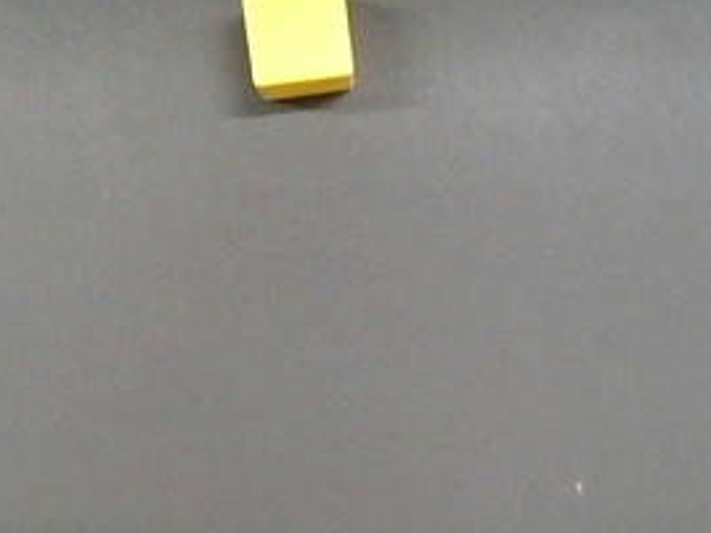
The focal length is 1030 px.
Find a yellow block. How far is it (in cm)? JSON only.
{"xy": [293, 17], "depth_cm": 50.7}
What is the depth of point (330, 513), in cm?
58.5
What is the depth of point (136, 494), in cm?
59.0
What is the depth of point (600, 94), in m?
0.548
